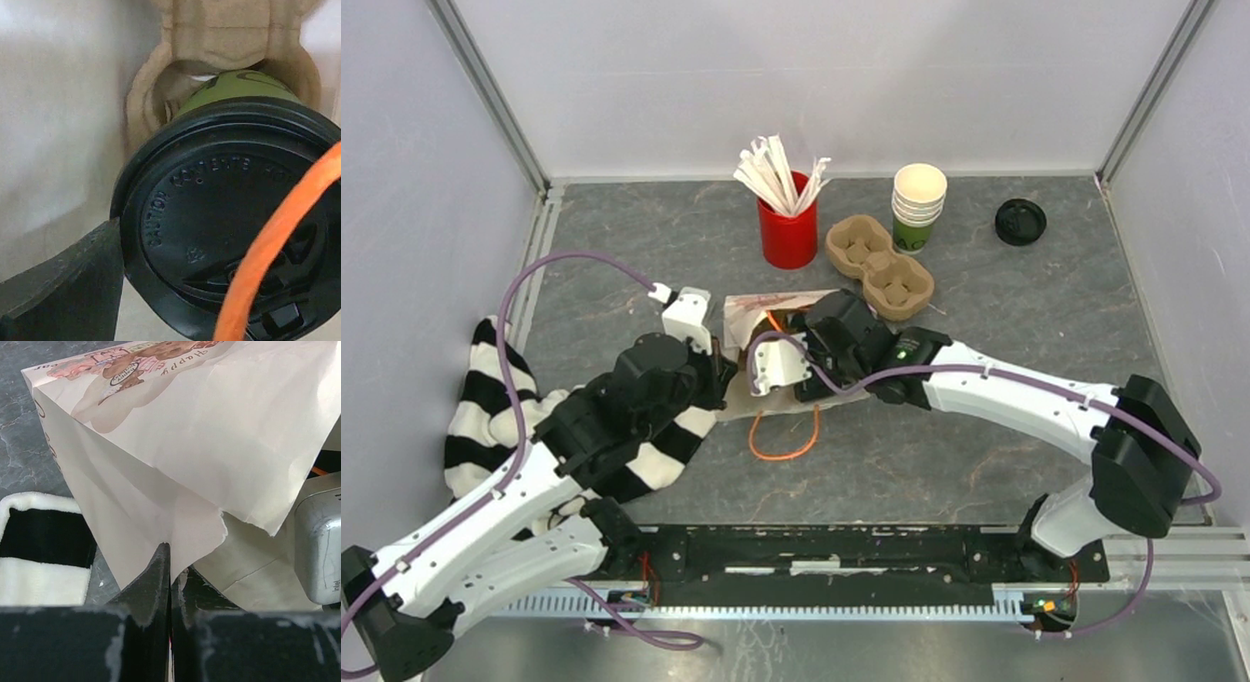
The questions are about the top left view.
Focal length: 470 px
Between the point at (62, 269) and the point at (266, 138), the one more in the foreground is the point at (62, 269).
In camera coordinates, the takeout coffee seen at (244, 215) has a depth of 0.14 m.
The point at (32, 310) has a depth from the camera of 0.09 m.
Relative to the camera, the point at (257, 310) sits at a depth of 0.14 m.
